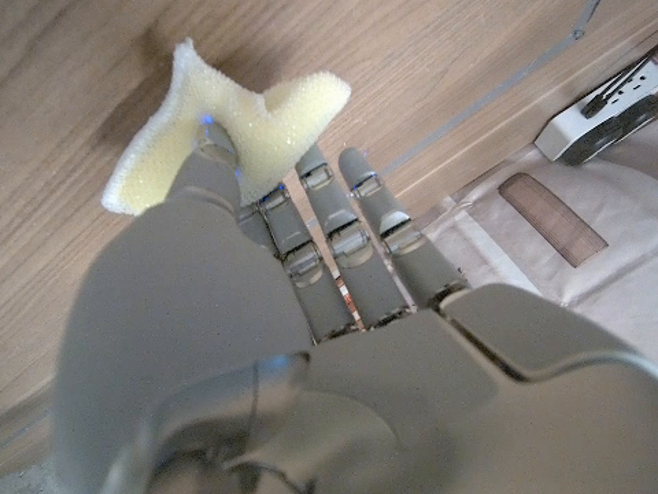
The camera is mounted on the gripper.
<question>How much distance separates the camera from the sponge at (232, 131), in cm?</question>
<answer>Roughly 12.0 centimeters.</answer>
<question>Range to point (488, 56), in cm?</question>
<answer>Somewhere near 27.1 centimeters.</answer>
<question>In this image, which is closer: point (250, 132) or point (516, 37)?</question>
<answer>Point (250, 132) is in front.</answer>
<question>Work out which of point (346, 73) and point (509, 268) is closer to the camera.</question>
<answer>Should be point (346, 73).</answer>
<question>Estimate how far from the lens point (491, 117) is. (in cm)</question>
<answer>I'd estimate 38.3 centimeters.</answer>
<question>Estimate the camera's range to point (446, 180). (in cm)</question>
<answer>Its depth is about 50.0 centimeters.</answer>
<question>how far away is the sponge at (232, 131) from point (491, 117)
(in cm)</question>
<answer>It's about 36.1 centimeters.</answer>
